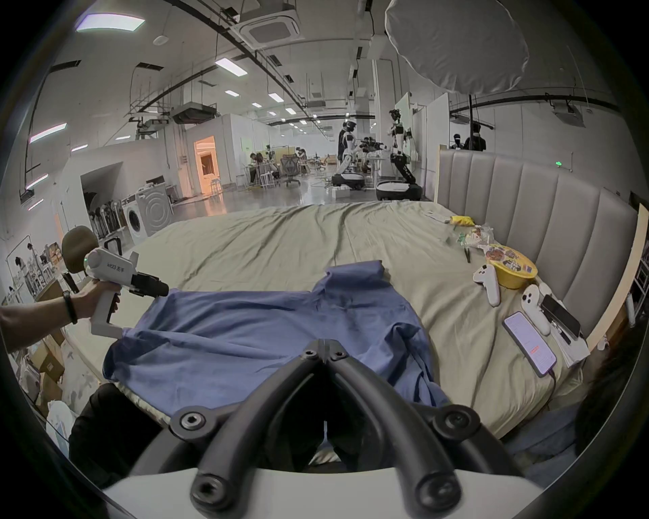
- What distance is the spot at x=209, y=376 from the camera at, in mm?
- Approximately 237 mm.
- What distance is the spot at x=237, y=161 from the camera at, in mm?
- Approximately 6120 mm.
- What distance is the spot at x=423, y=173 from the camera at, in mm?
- Approximately 3081 mm.
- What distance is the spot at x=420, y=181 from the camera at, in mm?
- Approximately 3266 mm.
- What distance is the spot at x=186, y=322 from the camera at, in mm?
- Approximately 330 mm.
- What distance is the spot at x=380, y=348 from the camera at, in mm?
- Approximately 263 mm.
